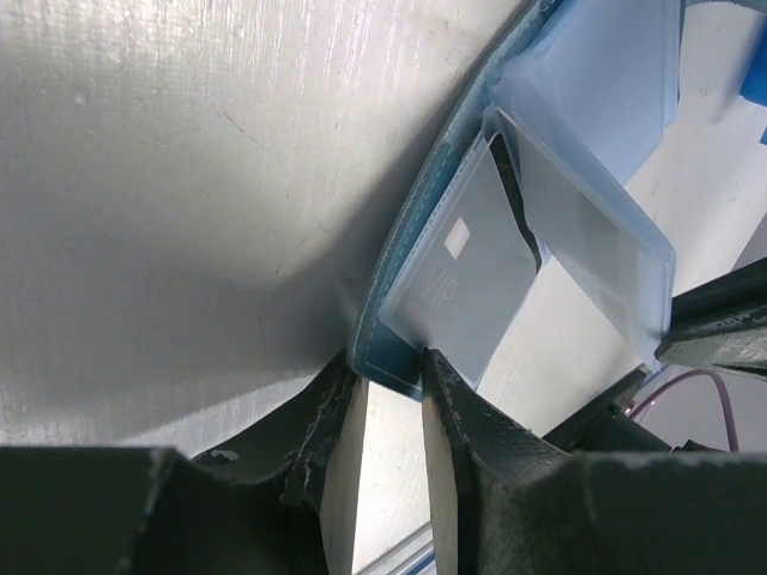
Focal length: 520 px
Input: Is the thin silvery-grey rectangular credit card seen at <459, 290> leftward or rightward of the gripper?
Output: right
Input: Report the depth value at the thin silvery-grey rectangular credit card seen at <459, 290>. [cm] A rough figure will do.
Output: 15 centimetres
